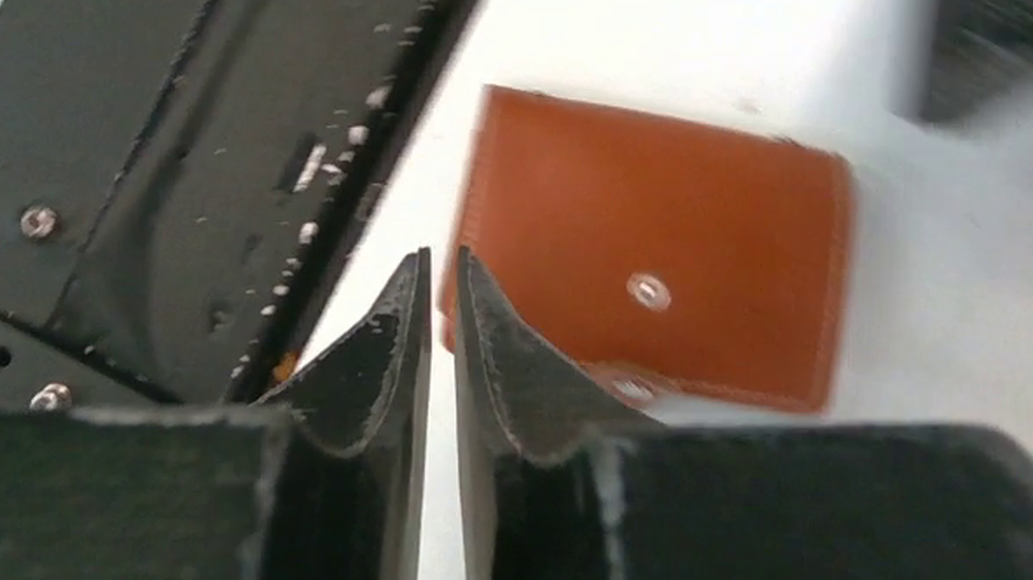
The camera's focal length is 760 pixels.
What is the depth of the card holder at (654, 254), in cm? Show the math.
Actual span ≈ 10.8 cm
Opposite edges: (454, 225), (847, 296)
Apparent span = √((847 − 454)² + (296 − 225)²) = 399 px
Distance from the camera = focal length × actual span / apparent span = 760 × 10.8 / 399 = 20.6 cm
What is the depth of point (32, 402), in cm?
22.8
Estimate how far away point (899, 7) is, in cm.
22.9
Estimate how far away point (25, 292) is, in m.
0.23
